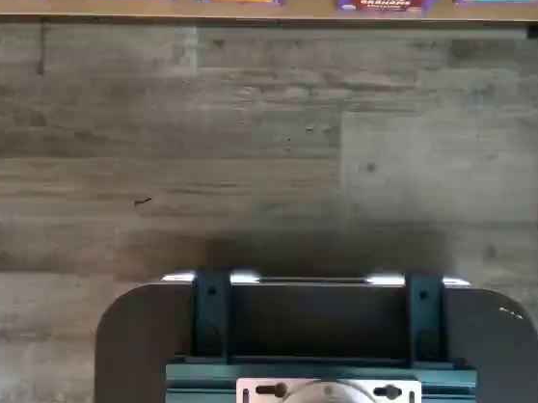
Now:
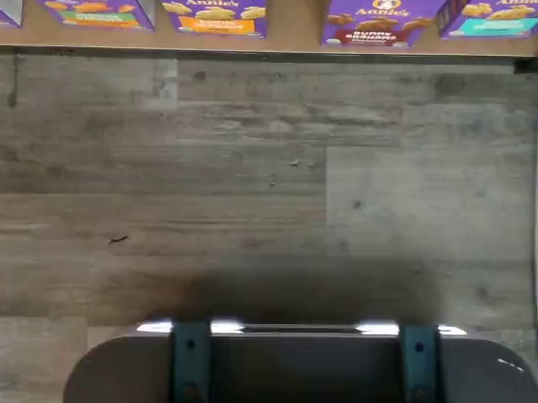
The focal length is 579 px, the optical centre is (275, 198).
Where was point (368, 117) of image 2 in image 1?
[382, 82]
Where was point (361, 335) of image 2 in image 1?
[369, 285]
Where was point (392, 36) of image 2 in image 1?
[407, 1]
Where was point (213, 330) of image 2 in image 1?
[233, 280]
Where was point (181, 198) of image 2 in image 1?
[201, 161]
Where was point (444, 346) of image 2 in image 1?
[448, 295]
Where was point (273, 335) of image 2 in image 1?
[288, 284]
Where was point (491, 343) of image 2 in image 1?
[492, 293]
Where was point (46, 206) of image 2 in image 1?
[74, 169]
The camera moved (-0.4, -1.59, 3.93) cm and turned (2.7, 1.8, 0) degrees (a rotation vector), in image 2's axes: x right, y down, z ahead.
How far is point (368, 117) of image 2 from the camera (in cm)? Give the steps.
Same point in image 1: (382, 82)
Lens distortion: small
Without the rotation = (382, 82) rotated by (-2.7, -1.8, 0) degrees = (362, 111)
Parallax in x = 362 - 368 = -6 px, too small to triangulate
Depth by eye ≈ 97.4 cm
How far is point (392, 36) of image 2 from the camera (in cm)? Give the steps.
Same point in image 1: (407, 1)
Lens distortion: small
Without the rotation = (407, 1) rotated by (-2.7, -1.8, 0) degrees = (386, 32)
Parallax in x = 386 - 392 = -6 px, too small to triangulate
Depth by eye ≈ 84.6 cm
